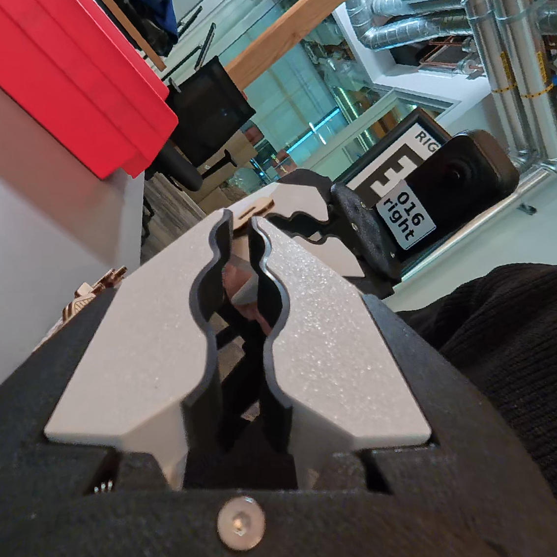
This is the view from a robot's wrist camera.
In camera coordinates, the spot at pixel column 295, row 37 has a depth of 2625 millimeters.
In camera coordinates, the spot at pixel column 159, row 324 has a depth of 85 millimeters.
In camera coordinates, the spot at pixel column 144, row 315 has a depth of 86 millimeters.
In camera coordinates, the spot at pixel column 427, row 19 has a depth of 3218 millimeters.
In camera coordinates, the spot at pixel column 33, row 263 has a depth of 216 millimeters.
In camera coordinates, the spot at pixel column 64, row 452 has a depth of 61 millimeters.
